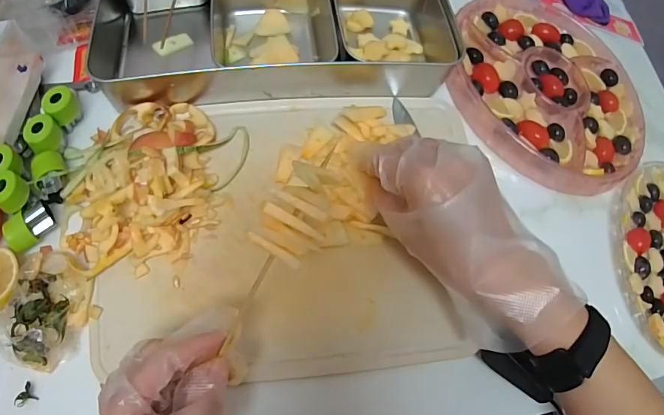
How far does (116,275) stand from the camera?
1.103 ft

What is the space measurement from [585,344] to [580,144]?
245 millimetres

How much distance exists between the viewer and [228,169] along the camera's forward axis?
0.379 m

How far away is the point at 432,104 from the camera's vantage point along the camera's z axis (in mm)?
427

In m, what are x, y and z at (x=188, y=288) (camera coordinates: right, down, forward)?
(-0.111, 0.061, 0.342)

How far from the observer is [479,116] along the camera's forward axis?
0.423m

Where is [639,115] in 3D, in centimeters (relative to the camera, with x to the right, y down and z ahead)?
(36.8, -12.5, 46.1)

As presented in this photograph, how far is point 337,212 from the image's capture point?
0.366 m

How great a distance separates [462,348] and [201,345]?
0.682ft

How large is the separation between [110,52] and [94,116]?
0.075m

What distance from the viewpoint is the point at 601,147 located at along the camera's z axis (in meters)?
0.443

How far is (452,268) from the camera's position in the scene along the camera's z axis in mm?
286

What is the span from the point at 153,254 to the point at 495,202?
0.837 ft

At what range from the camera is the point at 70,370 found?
0.307 metres

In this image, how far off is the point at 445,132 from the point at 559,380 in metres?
0.240

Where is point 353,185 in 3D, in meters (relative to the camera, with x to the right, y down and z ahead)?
(0.017, -0.017, 0.371)

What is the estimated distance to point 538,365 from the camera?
292 millimetres
